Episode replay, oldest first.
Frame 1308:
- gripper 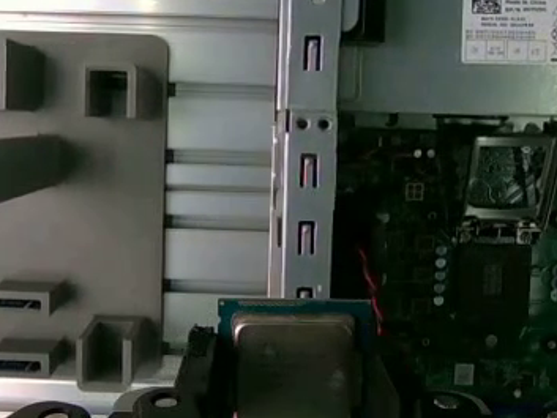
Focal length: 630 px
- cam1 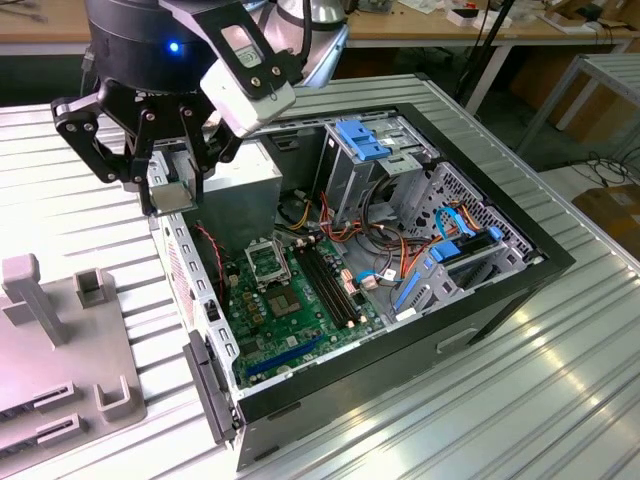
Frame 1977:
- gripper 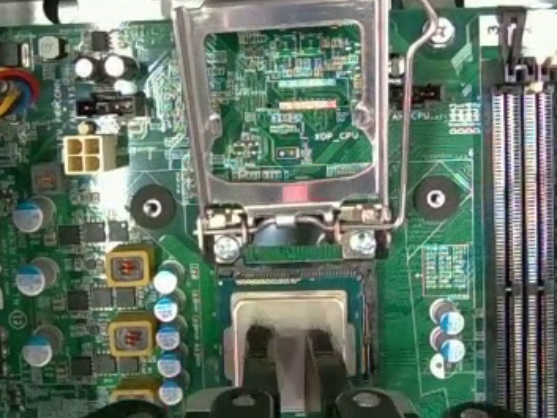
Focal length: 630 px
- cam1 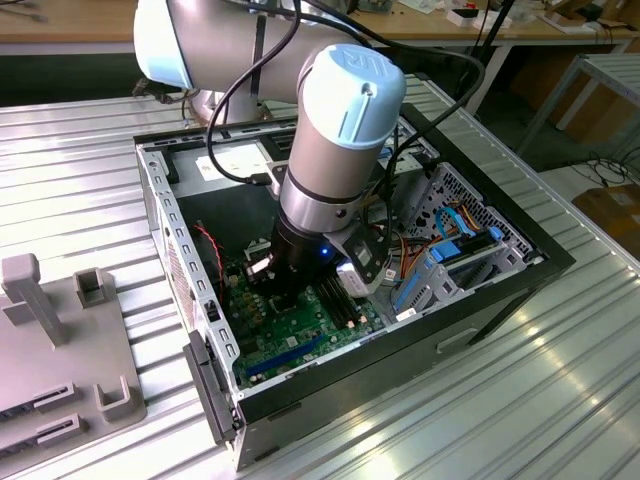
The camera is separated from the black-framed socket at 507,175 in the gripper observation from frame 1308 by 13.8 inches.
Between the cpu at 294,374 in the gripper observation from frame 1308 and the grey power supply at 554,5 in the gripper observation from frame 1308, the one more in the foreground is the cpu.
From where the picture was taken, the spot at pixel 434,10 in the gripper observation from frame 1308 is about 8.3 inches away.
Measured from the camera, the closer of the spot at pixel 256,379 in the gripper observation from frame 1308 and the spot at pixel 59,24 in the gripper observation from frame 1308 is the spot at pixel 256,379 in the gripper observation from frame 1308.
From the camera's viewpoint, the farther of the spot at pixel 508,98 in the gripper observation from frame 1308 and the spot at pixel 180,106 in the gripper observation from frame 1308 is the spot at pixel 180,106 in the gripper observation from frame 1308.
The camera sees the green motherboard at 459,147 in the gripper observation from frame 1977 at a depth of 6.5 inches.
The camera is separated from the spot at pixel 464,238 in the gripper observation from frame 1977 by 6.6 inches.
